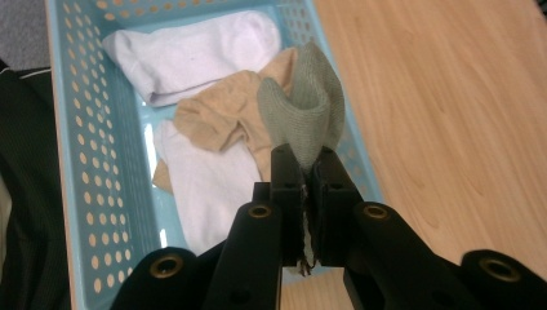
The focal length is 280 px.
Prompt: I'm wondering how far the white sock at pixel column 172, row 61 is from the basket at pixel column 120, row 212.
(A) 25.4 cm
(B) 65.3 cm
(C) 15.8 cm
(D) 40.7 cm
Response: (C) 15.8 cm

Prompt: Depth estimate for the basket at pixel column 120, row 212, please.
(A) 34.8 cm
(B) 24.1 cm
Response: (B) 24.1 cm

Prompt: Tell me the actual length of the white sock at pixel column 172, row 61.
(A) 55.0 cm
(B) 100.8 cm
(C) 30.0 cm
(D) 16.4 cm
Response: (D) 16.4 cm

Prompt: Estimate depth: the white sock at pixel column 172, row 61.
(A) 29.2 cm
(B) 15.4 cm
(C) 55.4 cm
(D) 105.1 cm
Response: (A) 29.2 cm

